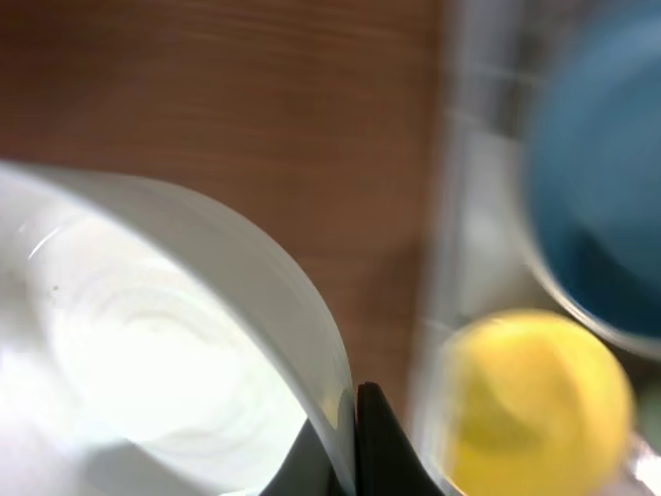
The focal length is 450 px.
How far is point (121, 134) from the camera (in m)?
0.302
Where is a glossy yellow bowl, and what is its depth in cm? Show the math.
Location: (540, 398)
Edge pixels: (448, 403), (631, 403)
Size in the image = 631 - 448 = 183 px
Actual size: about 11.4 cm
Distance = focal length * actual size / size in the image = 450 * 11.4 / 183 = 28.0 cm
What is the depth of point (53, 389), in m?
0.137
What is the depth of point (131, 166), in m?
0.304
